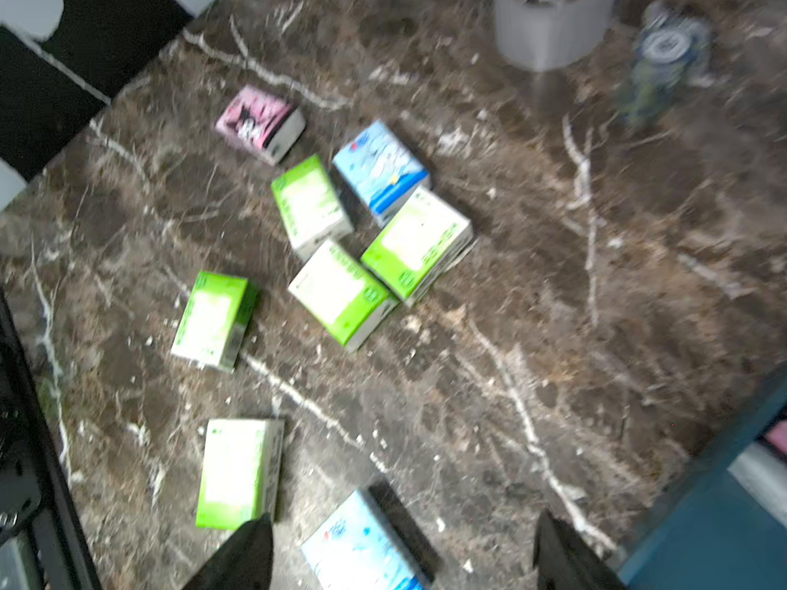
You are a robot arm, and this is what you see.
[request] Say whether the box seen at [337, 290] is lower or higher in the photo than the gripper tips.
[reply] The box seen at [337, 290] is higher in the photo.
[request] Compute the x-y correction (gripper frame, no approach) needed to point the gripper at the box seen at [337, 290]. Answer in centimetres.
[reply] It's 5.0 centimetres left and 2.9 centimetres down in the gripper's frame.
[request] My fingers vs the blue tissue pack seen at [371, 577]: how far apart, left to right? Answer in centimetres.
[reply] Looks like 1.8 centimetres left.
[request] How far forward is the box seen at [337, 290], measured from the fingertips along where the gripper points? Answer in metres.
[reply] About 0.216 metres along the axis.
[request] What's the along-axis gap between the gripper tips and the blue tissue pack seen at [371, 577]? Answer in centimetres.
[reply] I'd say 8.5 centimetres.
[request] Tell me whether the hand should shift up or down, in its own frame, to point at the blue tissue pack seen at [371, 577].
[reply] Move the gripper down.
